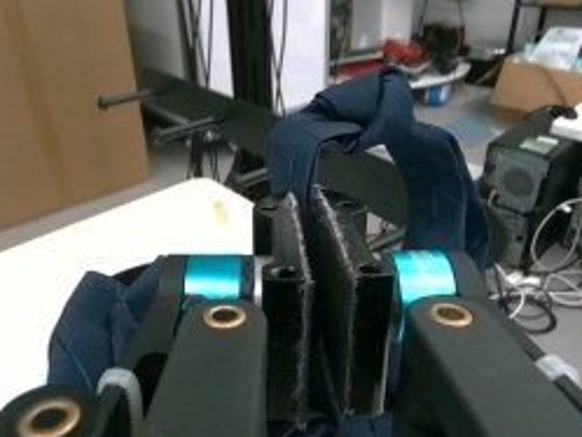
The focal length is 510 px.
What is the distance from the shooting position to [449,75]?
2.859 metres

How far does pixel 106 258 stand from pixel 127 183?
1.603 metres

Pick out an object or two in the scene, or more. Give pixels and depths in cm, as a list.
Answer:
- dark blue cloth [396,129]: 12.6 cm

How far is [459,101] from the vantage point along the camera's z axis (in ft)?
9.178

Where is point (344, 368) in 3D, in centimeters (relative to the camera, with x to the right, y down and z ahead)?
(0.9, 2.5, 8.4)

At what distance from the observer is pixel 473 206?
0.125 metres

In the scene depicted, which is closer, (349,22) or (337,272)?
(337,272)

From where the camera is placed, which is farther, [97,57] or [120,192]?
[120,192]

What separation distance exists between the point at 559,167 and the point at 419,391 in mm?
1517

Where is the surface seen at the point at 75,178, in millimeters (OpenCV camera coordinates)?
(-810, -150, 1855)

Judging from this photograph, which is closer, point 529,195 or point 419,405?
point 419,405

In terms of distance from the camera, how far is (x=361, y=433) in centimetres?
9.7

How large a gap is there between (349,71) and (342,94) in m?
2.794

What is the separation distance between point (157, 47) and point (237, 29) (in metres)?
1.108

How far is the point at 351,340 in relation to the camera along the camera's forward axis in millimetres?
82

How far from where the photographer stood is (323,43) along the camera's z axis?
2.379m

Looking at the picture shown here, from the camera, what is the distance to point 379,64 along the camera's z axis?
284.3 centimetres

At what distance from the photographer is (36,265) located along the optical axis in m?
0.482
